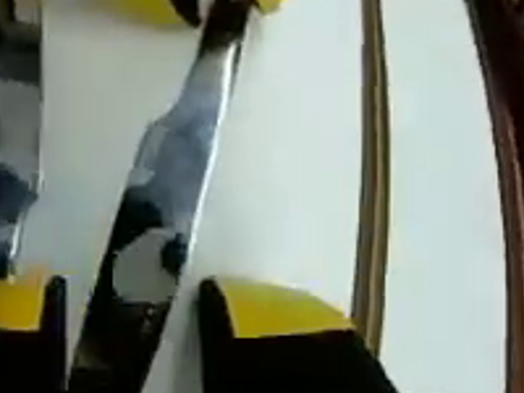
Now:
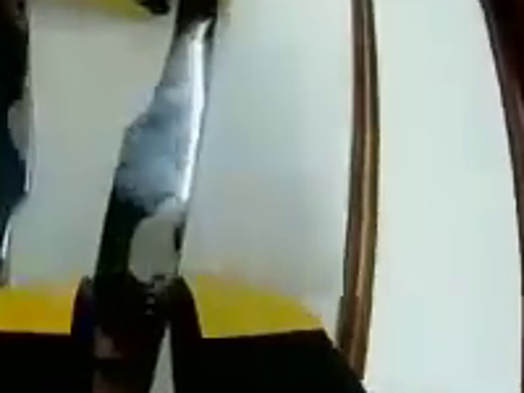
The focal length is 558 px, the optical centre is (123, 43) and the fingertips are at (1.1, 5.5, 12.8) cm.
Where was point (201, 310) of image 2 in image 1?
[233, 310]
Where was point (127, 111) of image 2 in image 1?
[145, 116]
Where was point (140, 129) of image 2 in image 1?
[160, 134]
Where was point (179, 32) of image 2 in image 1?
[206, 44]
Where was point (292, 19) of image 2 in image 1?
[306, 37]
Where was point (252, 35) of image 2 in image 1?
[272, 48]
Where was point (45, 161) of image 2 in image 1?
[55, 161]
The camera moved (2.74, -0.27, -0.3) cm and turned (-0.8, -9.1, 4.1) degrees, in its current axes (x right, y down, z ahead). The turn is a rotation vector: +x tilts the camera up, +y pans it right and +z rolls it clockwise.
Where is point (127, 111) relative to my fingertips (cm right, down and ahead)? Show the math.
Same point in image 1: (145, 116)
Lens distortion: small
Corrected for the turn = (145, 116) rotated by (0.8, 9.1, -4.1) degrees = (240, 104)
Disparity in x = 240 - 127 = 113 px
Pixels from centre = 240 - 123 = 117 px
Depth = (focal length × move right - pixels from centre × move ahead) / disparity = (558 × 2.74 - 117 × (-0.3)) / 113 = (1528.92 - (-35.1)) / 113 = 1564.02 / 113 = 13.8 cm
Right of the camera = (x - centre x) × depth / focal length = (127 - 123) × 13.8 / 558 = 0.1 cm
Down from the camera = (y - centre y) × depth / focal length = (111 - 43) × 13.8 / 558 = 1.7 cm
From the fingertips = (right, down, depth) - fingertips = (0.1, 1.7, 13.8) - (1.1, 5.5, 12.8) = (-1.0, -3.8, 1.0) cm
If I closed now, would that point be between the fingertips? no
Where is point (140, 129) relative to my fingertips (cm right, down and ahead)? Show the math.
Same point in image 1: (160, 134)
Lens distortion: small
Corrected for the turn = (160, 134) rotated by (0.8, 9.1, -4.1) degrees = (257, 122)
Disparity in x = 257 - 140 = 117 px
Pixels from centre = 257 - 123 = 134 px
Depth = (focal length × move right - pixels from centre × move ahead) / disparity = (558 × 2.74 - 134 × (-0.3)) / 117 = (1528.92 - (-40.2)) / 117 = 1569.12 / 117 = 13.4 cm
Right of the camera = (x - centre x) × depth / focal length = (140 - 123) × 13.4 / 558 = 0.4 cm
Down from the camera = (y - centre y) × depth / focal length = (129 - 43) × 13.4 / 558 = 2.1 cm
From the fingertips = (right, down, depth) - fingertips = (0.4, 2.1, 13.4) - (1.1, 5.5, 12.8) = (-0.7, -3.4, 0.6) cm
If I closed now, would that point be between the fingertips? no
